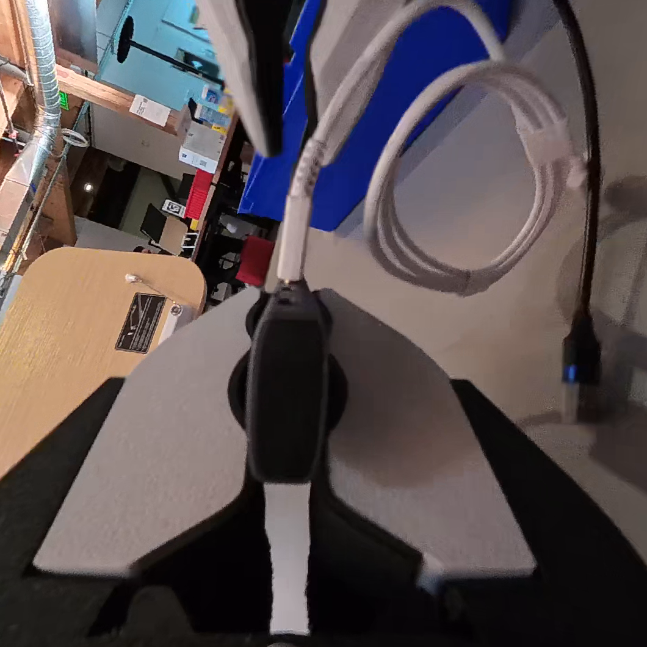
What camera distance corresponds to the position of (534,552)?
0.217 feet

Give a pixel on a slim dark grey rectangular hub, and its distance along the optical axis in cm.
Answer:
(285, 389), 6.7 cm

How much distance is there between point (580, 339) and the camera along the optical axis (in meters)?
0.17

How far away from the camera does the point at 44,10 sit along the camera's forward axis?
4.48 meters

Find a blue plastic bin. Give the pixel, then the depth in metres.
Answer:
(434, 53), 0.318 metres

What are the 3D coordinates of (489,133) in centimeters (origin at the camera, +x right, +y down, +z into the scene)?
(9.4, -10.9, 29.4)

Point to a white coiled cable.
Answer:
(466, 180)

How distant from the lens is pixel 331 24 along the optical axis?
0.338 ft

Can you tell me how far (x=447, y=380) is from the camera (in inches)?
3.75

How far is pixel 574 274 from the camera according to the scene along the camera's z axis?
7.74 inches

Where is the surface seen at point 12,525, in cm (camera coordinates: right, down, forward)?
(-4.3, 2.8, 6.4)

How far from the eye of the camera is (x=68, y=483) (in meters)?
0.07

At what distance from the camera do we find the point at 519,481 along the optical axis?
0.08 metres

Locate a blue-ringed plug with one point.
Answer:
(583, 357)
